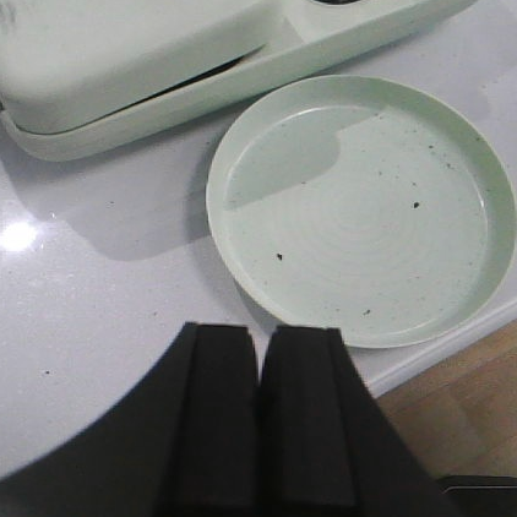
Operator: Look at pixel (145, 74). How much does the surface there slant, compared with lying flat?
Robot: Approximately 84 degrees.
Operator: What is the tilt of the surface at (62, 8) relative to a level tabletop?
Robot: Approximately 6 degrees.
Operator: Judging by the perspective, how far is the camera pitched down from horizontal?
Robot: Approximately 66 degrees.
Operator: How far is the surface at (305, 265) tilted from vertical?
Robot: Approximately 89 degrees.
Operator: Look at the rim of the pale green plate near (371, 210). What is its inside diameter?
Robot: Approximately 167 millimetres.
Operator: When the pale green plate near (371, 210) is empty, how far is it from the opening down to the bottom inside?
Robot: Approximately 16 millimetres.
